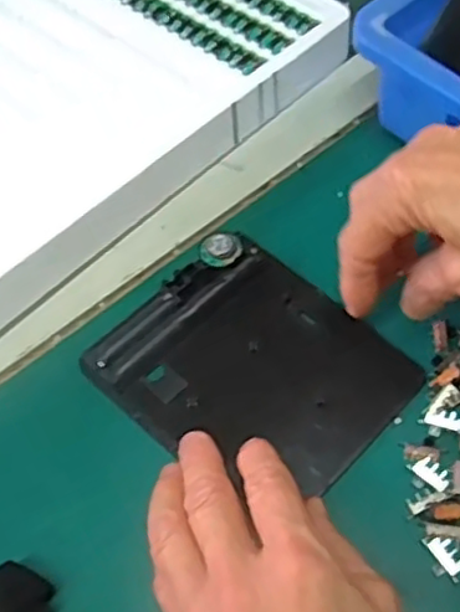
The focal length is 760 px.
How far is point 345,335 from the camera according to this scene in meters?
0.378

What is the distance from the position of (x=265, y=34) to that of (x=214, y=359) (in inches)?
8.67

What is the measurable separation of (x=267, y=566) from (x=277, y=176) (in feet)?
0.797

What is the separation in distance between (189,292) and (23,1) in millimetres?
253

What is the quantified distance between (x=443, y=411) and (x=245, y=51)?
0.253 meters

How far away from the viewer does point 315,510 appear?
31.4cm

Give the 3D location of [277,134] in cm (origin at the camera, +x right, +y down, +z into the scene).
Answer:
(3.0, -10.0, 45.0)

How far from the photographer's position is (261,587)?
26.1cm

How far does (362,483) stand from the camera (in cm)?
33.4

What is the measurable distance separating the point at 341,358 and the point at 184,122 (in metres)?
0.163

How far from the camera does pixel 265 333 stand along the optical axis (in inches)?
14.85

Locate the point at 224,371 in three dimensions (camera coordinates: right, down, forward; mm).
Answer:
(-1, 32, 368)

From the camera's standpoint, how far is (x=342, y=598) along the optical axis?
26.1 cm

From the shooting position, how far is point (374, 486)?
0.332 metres

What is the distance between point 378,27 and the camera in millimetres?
392

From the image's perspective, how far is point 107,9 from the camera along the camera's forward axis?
0.501 meters

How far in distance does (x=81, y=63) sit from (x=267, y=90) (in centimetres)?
11.8

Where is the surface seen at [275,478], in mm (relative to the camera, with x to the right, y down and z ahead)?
(18, 68, 296)
